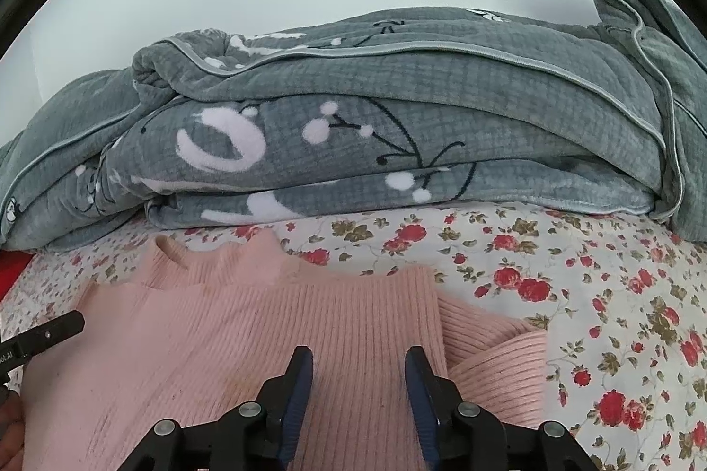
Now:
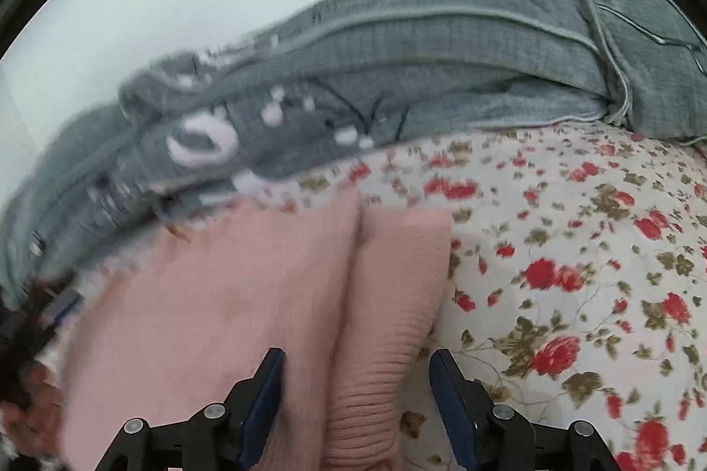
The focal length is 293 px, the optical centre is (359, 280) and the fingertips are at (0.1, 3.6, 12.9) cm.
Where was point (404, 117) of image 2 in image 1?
[471, 176]
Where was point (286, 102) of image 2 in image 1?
[336, 121]
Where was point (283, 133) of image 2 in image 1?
[324, 157]
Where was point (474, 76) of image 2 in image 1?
[549, 146]
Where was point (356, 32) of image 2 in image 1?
[444, 60]
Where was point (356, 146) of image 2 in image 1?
[409, 196]
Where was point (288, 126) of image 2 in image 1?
[333, 150]
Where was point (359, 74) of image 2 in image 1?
[434, 111]
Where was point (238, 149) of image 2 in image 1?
[263, 162]
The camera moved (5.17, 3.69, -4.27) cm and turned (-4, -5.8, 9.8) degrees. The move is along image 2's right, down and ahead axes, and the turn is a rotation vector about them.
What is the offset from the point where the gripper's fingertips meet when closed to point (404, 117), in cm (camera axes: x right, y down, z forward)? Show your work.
Same point in image 1: (471, 176)
Lens distortion: large, but it mostly cancels out here
Without the rotation = (471, 176) rotated by (4, 5.8, -9.8) degrees = (487, 126)
Shift in x = 487 - 404 = 83 px
Pixels from centre = 487 - 359 = 128 px
Depth = (focal length * move right - pixels from centre * move ahead) / shift = (293 * 5.17 - 128 * (-4.27)) / 83 = (1514.81 - (-546.56)) / 83 = 2061.37 / 83 = 24.8 cm
Right of the camera: about 4.4 cm
Down from the camera: about -15.7 cm
From the fingertips = (right, down, depth) - fingertips = (4.4, -15.7, 24.8) - (0.1, 3.6, 12.9) = (4.3, -19.3, 11.9) cm
Between the fingers? no
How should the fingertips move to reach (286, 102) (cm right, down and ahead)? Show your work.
Same point in image 1: (336, 121)
Lens distortion: too large to triangulate
Estimated depth: about 23.9 cm
Right of the camera: about -7.1 cm
Down from the camera: about -17.2 cm
From the fingertips = (right, down, depth) - fingertips = (-7.1, -17.2, 23.9) - (0.1, 3.6, 12.9) = (-7.2, -20.8, 11.0) cm
Between the fingers? no
